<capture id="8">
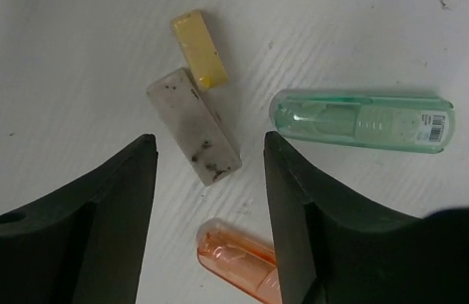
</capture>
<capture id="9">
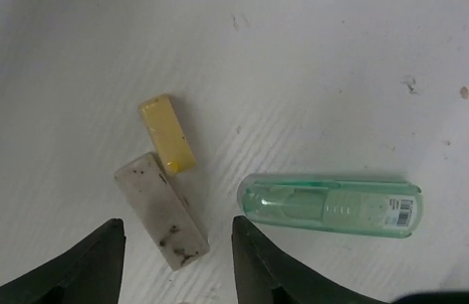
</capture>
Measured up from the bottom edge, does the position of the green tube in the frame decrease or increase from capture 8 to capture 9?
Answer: decrease
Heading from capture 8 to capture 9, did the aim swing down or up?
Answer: up
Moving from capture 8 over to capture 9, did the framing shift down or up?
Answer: up
